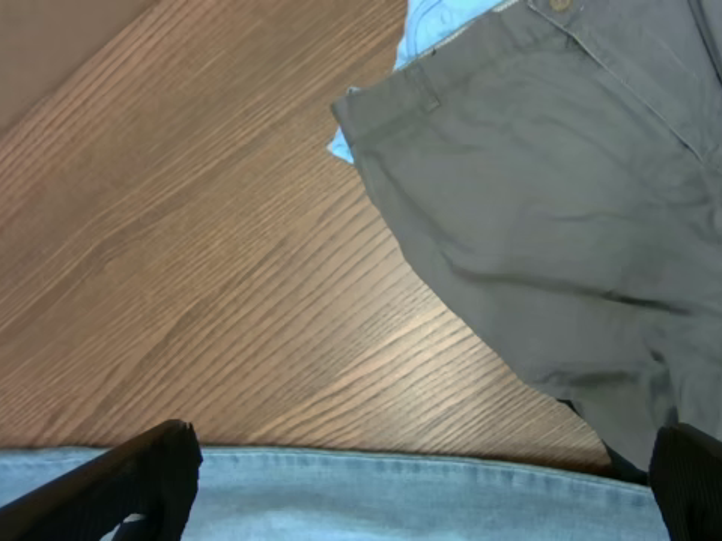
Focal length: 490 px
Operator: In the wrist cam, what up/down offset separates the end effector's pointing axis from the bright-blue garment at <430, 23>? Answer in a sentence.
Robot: Shift 8.8 centimetres up to line up.
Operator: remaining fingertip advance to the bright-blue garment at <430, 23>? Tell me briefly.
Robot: The bright-blue garment at <430, 23>: 35.1 centimetres.
